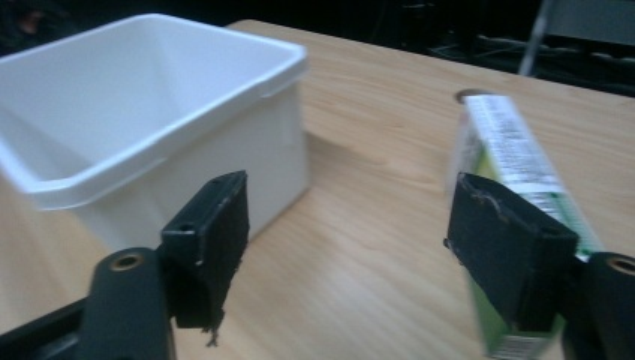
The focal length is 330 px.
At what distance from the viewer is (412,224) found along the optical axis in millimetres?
265

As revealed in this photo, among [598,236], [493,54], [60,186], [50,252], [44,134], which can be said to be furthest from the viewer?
[493,54]

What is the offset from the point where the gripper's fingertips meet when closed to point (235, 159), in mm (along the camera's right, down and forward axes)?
(-61, -19, 99)

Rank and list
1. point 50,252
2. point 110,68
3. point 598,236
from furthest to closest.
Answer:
point 110,68, point 50,252, point 598,236

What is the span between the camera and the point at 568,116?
1.162 feet

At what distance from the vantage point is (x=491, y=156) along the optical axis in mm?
180

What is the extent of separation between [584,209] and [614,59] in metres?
1.935

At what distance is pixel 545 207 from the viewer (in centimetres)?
14.9

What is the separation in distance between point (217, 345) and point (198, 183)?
0.346ft

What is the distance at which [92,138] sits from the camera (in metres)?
0.342

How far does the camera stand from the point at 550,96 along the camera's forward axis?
1.264 ft

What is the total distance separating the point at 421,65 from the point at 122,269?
0.490m

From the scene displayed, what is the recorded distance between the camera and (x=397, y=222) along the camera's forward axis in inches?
10.55

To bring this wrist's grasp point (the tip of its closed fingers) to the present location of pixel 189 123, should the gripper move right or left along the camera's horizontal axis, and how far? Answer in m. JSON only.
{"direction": "left", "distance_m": 0.076}

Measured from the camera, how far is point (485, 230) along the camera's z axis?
80 millimetres

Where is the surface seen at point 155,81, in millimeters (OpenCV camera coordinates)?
(-183, -110, 366)

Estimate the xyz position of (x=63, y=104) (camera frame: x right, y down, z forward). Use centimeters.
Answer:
(-24.4, -7.3, 31.1)

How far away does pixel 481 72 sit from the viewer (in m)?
0.444

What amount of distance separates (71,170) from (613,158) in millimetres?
530

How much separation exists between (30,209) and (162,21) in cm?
22.9

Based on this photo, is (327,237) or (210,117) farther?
(327,237)

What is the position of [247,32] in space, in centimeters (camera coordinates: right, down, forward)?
(-14.0, -29.8, 65.6)

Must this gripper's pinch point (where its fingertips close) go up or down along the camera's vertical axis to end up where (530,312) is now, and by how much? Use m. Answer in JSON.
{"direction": "down", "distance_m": 0.022}

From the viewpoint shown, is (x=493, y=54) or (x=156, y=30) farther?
(x=493, y=54)

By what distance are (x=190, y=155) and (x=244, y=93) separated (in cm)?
4.7

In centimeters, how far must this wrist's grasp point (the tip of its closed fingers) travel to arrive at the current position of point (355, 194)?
18.6
